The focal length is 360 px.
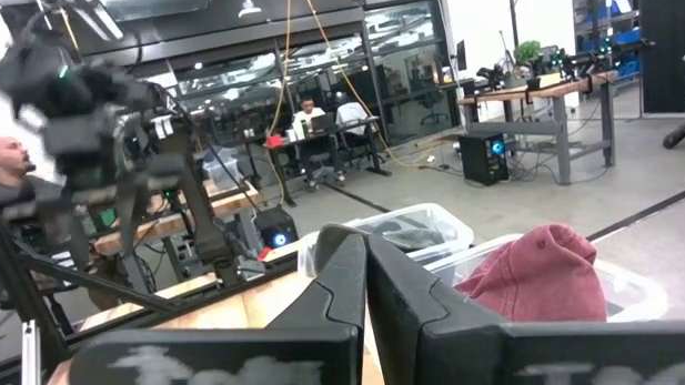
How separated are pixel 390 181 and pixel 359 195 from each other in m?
0.460

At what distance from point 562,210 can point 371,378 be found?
2.710 meters

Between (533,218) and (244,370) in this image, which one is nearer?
(244,370)

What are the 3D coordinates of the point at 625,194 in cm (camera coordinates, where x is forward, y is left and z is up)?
(269.6, -209.6, -1.7)

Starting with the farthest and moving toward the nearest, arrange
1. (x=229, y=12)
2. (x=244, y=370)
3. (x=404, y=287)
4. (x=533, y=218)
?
(x=229, y=12) → (x=533, y=218) → (x=404, y=287) → (x=244, y=370)

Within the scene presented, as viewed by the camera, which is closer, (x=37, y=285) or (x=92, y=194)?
(x=92, y=194)

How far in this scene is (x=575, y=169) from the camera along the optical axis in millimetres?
3341

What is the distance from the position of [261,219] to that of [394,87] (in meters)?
3.294

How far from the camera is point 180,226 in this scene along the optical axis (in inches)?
64.13

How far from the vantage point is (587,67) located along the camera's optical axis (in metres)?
3.185

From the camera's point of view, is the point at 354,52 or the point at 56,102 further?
the point at 354,52

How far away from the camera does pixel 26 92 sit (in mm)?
334

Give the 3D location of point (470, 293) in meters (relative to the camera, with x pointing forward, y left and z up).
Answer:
(0.365, -0.128, -0.101)

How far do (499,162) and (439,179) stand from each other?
63.2 cm

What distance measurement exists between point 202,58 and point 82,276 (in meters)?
4.214

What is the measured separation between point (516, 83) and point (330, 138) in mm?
2052

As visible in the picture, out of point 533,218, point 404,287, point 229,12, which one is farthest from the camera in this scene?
point 229,12

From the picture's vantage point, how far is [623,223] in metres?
2.328

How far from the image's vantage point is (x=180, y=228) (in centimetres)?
163.0

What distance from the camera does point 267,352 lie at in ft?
0.110

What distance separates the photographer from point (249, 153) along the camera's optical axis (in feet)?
14.621

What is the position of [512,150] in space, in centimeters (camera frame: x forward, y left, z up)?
(344.4, -160.5, 39.9)

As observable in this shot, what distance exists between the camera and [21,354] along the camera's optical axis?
2.256 ft
